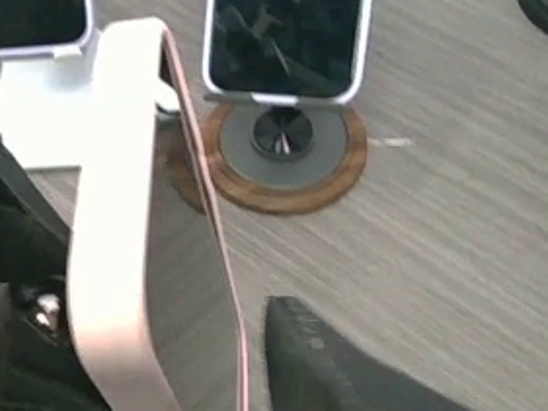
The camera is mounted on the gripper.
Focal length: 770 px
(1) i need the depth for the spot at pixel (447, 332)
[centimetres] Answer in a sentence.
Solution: The spot at pixel (447, 332) appears at a camera distance of 38.5 cm.
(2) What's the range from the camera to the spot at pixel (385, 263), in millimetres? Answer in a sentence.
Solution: The camera is separated from the spot at pixel (385, 263) by 404 mm.
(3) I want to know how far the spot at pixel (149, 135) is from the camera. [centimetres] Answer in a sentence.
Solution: Seen from the camera, the spot at pixel (149, 135) lies at a depth of 12.5 cm.
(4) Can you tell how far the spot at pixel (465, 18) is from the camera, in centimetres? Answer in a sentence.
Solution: The camera sees the spot at pixel (465, 18) at a depth of 50.0 cm.
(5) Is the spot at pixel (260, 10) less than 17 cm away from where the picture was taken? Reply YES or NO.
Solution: NO
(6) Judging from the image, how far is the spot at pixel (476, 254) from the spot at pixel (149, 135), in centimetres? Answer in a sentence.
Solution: The distance separating the spot at pixel (476, 254) and the spot at pixel (149, 135) is roughly 31.0 cm.
